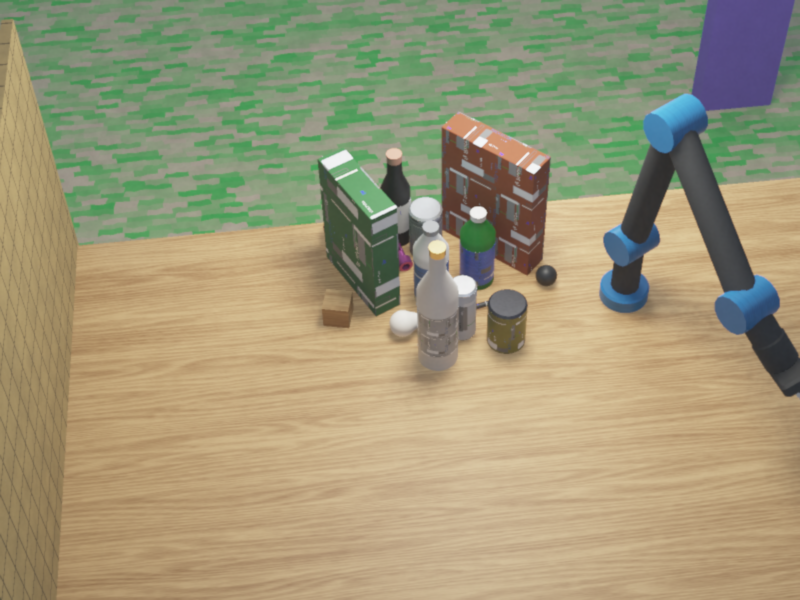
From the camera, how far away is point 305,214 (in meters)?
4.193

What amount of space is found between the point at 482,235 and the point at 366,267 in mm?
228

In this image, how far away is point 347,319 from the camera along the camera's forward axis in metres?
2.674

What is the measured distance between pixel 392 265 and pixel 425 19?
2335 millimetres

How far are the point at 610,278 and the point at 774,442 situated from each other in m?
0.450

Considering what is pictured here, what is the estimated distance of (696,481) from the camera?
8.033 ft

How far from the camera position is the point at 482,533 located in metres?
2.391

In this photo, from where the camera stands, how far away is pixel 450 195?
2763 millimetres

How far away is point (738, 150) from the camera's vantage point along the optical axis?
432.7 centimetres

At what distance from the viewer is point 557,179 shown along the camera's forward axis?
4264mm

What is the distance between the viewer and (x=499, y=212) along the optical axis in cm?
269.6

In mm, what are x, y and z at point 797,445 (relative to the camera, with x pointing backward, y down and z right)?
(-2493, 260, 709)

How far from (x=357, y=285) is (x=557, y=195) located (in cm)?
162.0

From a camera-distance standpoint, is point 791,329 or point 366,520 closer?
point 366,520

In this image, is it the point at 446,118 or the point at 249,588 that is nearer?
the point at 249,588

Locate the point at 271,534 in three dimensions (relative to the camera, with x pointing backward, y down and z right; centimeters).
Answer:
(-239.9, 40.3, -22.1)

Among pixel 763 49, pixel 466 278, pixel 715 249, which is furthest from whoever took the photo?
pixel 763 49
